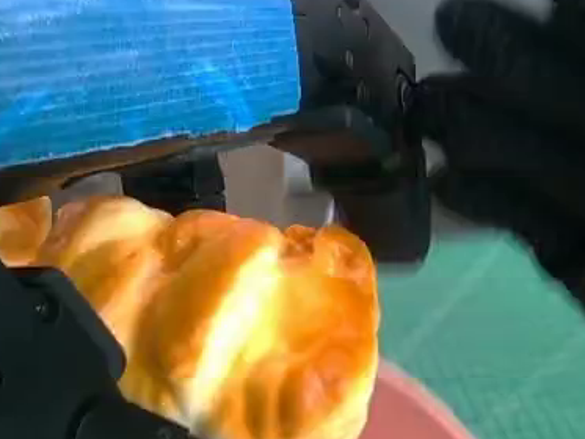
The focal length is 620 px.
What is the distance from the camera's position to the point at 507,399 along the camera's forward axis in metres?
0.36

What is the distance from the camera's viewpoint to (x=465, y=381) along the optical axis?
36.6cm

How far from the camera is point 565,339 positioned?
392 millimetres

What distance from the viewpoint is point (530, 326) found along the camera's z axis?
15.80 inches

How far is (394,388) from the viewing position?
10.06 inches

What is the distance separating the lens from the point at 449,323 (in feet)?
1.33

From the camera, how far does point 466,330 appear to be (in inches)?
15.75
